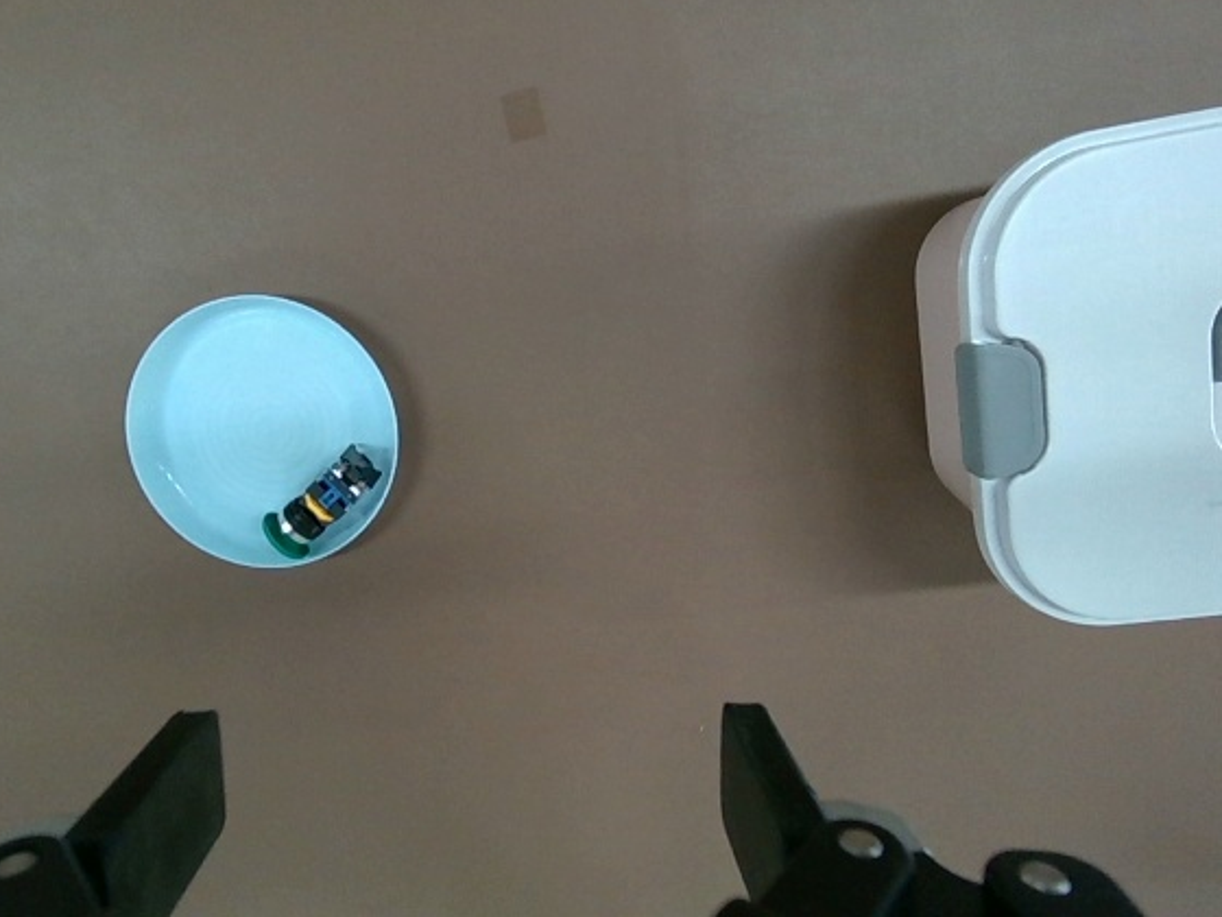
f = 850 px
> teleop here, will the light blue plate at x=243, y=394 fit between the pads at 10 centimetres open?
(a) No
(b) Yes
a
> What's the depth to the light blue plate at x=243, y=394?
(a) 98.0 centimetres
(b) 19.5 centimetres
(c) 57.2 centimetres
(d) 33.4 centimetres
c
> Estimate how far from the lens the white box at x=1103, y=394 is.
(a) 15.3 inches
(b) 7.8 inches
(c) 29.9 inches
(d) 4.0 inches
a
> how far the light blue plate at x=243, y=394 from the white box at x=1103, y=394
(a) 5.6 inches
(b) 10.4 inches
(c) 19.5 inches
c
